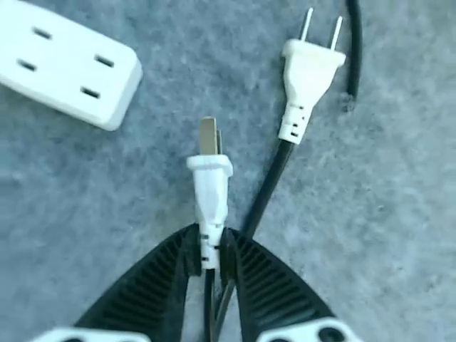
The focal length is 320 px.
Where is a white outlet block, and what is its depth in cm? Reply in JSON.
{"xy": [68, 68], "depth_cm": 10.9}
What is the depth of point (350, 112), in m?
0.140
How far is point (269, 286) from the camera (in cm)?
9.3
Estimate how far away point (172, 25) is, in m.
0.130
